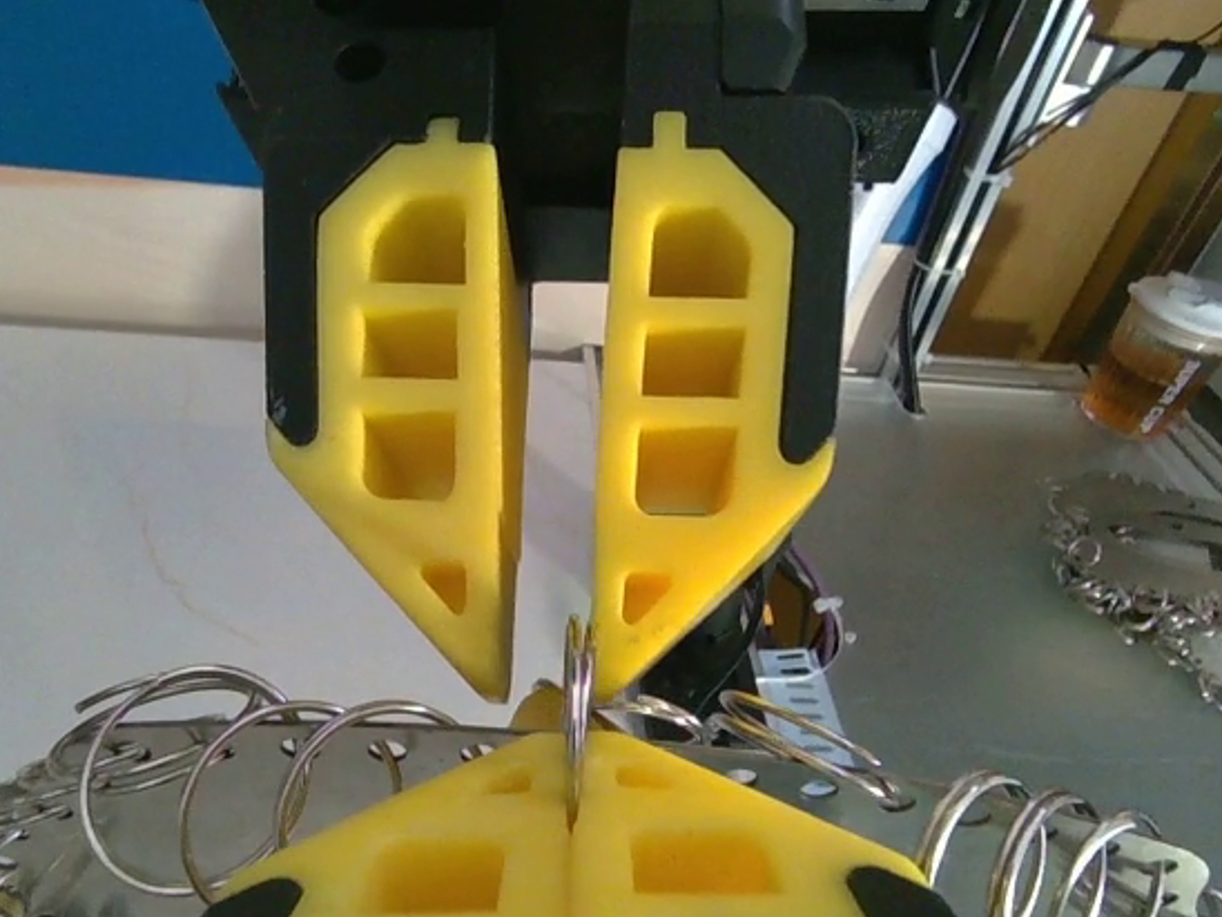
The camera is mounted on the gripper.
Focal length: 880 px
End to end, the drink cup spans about 0.142 m.
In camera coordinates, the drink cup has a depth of 0.738 m.
